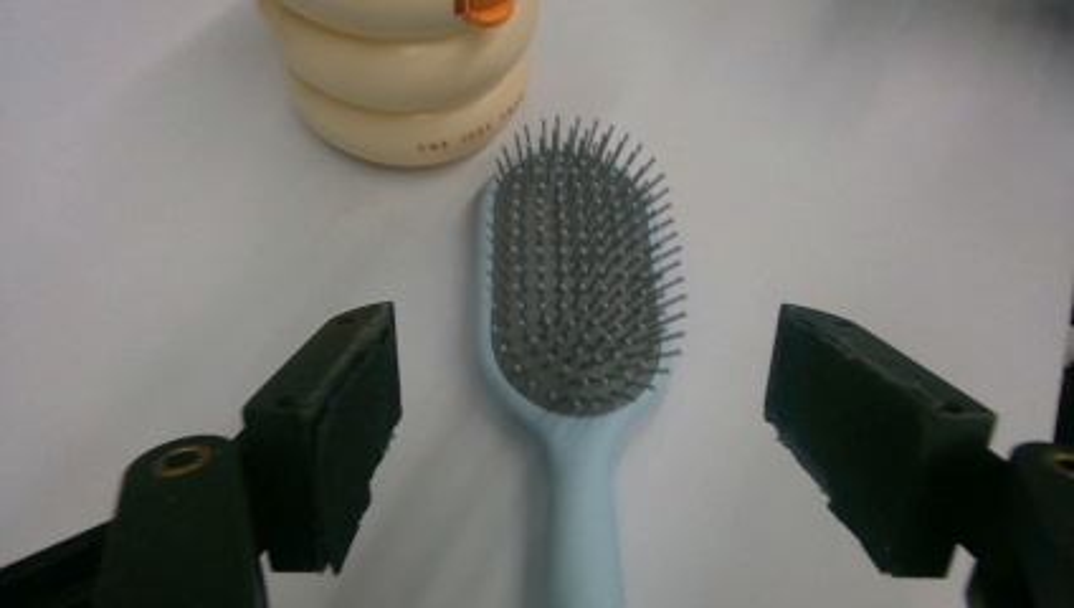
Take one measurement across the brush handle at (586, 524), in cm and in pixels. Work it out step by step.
Actual size ≈ 2.2 cm
Edges: (548, 524), (614, 524)
Size in the image = 614 - 548 = 66 px
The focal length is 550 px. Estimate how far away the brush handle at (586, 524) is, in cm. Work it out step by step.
Distance = focal length × actual size / size in the image = 550 × 2.2 / 66 = 18.3 cm
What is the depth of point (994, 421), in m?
0.065
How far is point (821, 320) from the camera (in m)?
0.089
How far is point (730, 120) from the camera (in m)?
0.269
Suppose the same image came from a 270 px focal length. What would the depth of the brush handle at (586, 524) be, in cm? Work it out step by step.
Distance = focal length × actual size / size in the image = 270 × 2.2 / 66 = 9.0 cm
